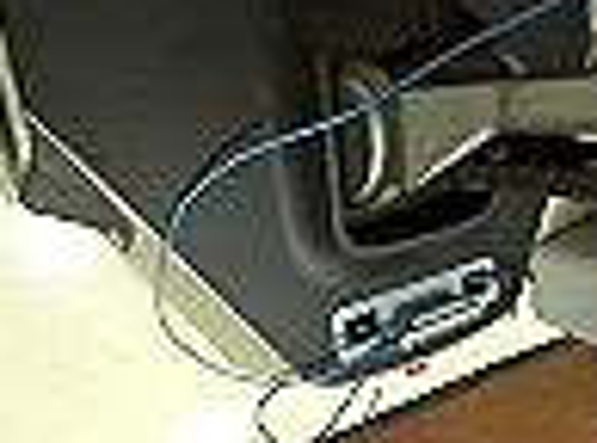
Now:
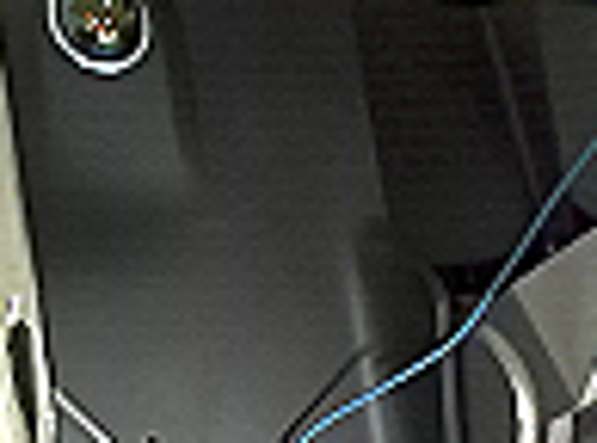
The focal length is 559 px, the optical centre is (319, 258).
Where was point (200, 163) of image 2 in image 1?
out of view
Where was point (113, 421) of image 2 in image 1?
[74, 140]
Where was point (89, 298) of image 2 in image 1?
[46, 44]
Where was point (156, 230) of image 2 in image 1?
out of view
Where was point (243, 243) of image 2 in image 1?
[166, 10]
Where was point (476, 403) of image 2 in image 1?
[348, 138]
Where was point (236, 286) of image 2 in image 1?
[163, 45]
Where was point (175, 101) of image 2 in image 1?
out of view
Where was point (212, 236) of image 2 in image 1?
[140, 3]
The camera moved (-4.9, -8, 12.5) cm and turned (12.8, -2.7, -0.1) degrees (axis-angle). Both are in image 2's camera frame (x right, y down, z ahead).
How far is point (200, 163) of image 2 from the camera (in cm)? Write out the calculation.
In image 1: out of view, so can't triangulate
Estimated depth ≈ 32.9 cm
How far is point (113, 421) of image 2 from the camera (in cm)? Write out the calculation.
In image 1: (74, 140)
Lens distortion: small
Without the rotation = (74, 140) rotated by (-12.8, 2.7, 0.1) degrees = (110, 267)
Parallax in y = 267 − 421 = -154 px
Pixels from centre = 267 − 258 = 9 px
Depth = (focal length × move down − pixels from centre × move ahead) / parallax = (559 × (-8) − 9 × 12.5) / (-154) = (-4472 − 112.5) / (-154) = -4584.5 / (-154) = 29.8 cm
